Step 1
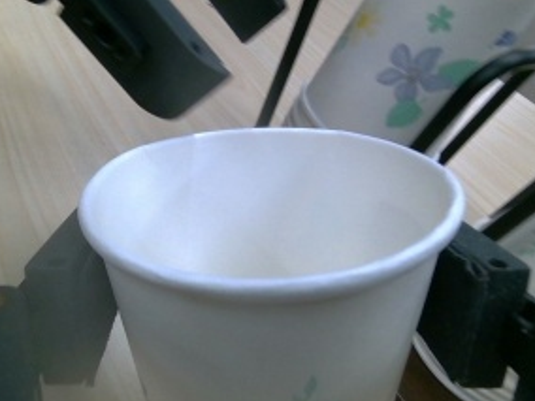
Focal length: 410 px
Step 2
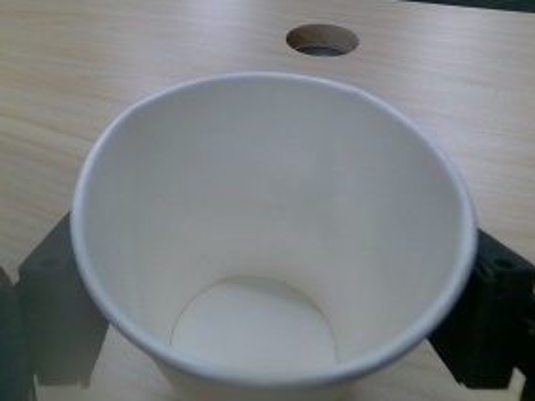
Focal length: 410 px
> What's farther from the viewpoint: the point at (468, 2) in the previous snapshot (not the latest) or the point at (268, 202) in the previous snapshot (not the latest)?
point at (468, 2) in the previous snapshot (not the latest)
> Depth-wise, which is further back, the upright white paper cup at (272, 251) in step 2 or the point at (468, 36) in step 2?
point at (468, 36) in step 2
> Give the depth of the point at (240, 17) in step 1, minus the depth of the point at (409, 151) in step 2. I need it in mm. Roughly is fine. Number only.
72
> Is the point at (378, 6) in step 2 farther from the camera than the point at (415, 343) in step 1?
yes
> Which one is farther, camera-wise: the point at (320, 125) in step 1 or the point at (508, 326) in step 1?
point at (320, 125) in step 1
